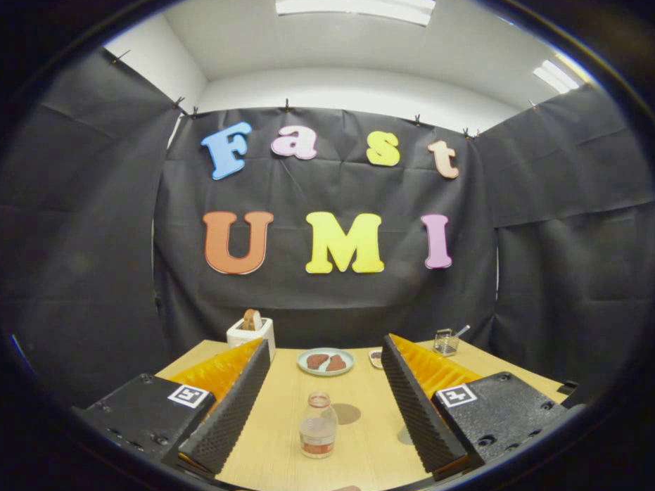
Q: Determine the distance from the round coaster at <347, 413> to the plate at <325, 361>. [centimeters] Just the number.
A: 31.5
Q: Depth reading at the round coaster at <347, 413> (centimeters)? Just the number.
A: 40.3
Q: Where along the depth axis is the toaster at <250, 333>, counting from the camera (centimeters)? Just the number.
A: 63.7
